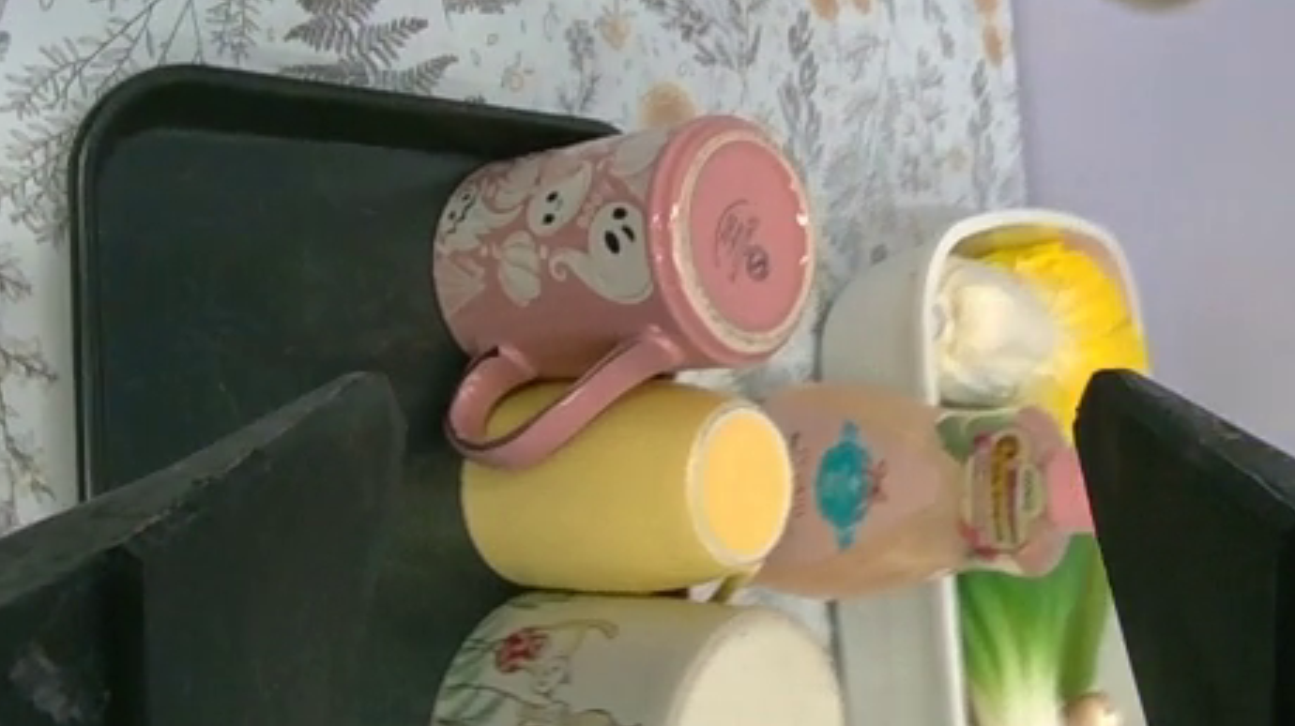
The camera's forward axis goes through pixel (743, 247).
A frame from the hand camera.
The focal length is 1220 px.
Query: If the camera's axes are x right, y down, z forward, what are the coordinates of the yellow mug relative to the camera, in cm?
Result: [-2.9, 8.6, 40.2]
